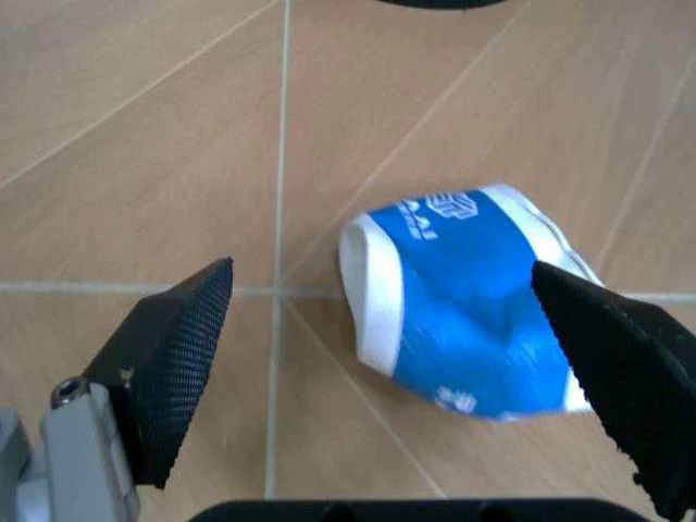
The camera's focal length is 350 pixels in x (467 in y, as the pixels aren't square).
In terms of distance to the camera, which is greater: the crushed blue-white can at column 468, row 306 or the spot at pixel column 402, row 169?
the spot at pixel column 402, row 169
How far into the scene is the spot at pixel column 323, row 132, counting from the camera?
24.9 cm
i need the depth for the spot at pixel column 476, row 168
25.7 cm
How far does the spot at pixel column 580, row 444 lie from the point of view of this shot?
19.8 cm
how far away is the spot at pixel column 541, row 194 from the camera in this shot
25.7 cm
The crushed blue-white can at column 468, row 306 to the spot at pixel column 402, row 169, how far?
11.1 cm
